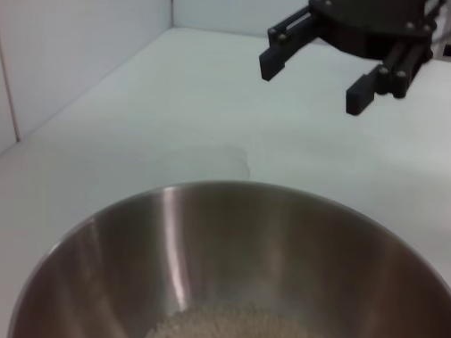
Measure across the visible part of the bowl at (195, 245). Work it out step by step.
Actual span ≈ 21.6 cm
Opposite edges: (30, 275), (439, 275)
Span in pixels = 439 - 30 = 409 px
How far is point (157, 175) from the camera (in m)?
0.526
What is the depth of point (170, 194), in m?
0.355
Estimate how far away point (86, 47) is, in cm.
65.8
